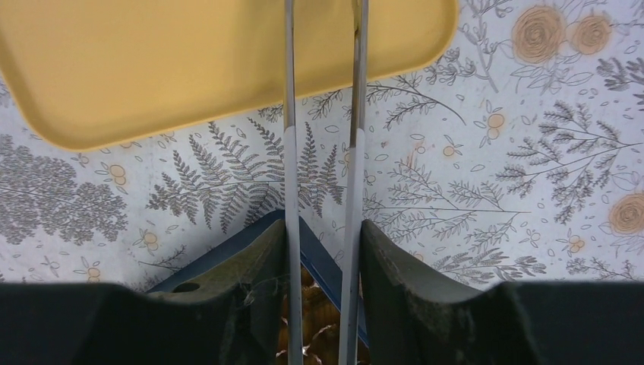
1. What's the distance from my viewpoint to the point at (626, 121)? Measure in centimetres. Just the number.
26.0
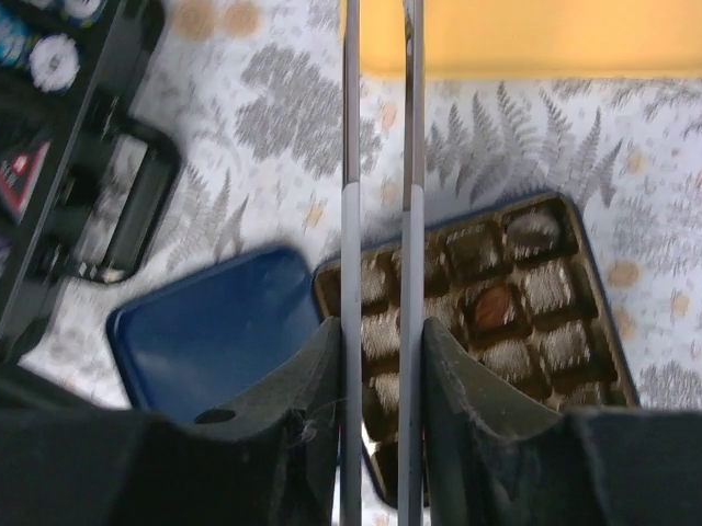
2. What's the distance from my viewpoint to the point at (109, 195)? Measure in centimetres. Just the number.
40.0
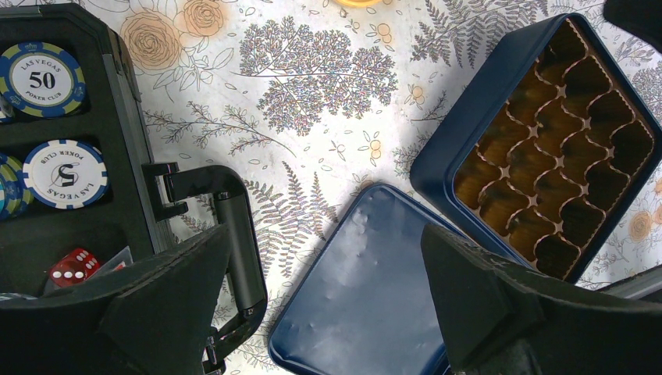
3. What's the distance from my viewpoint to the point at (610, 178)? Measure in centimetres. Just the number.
32.9
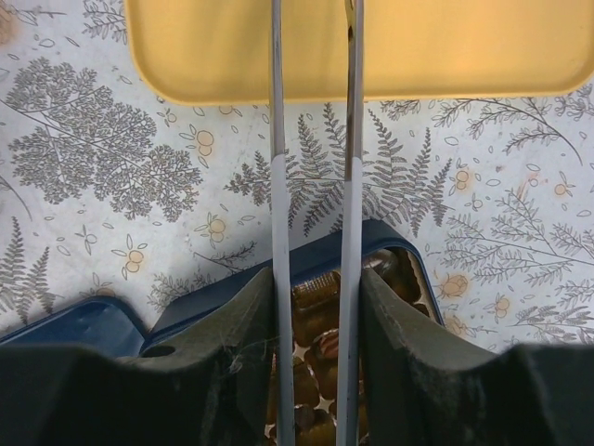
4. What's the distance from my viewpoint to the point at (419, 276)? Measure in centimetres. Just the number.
24.2
